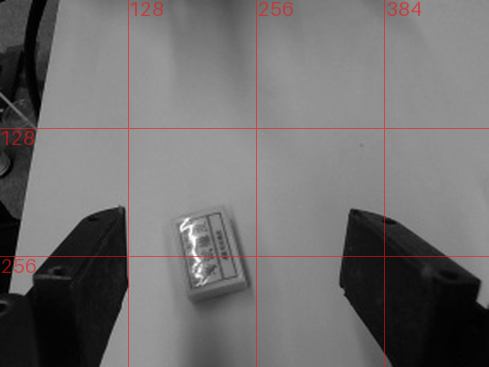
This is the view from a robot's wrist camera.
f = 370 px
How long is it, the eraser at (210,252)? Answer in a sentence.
End to end, the eraser at (210,252) spans about 3.3 centimeters.

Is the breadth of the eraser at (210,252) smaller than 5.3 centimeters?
yes

